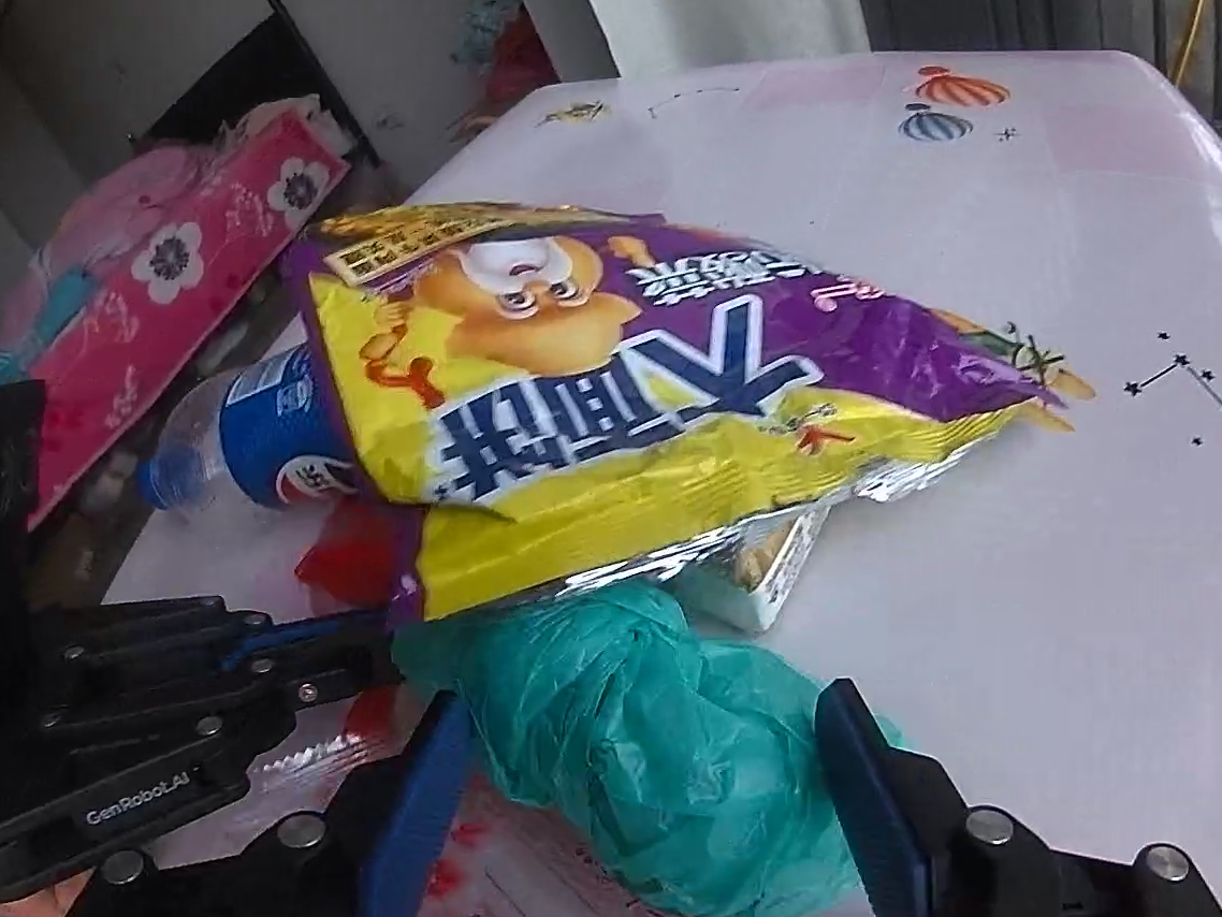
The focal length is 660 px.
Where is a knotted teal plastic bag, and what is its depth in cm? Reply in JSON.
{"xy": [667, 740], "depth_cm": 9.7}
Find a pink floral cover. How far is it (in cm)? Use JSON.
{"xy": [160, 300], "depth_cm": 146.6}
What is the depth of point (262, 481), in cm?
20.5
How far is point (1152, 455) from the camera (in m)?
0.14
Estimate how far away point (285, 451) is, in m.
0.20
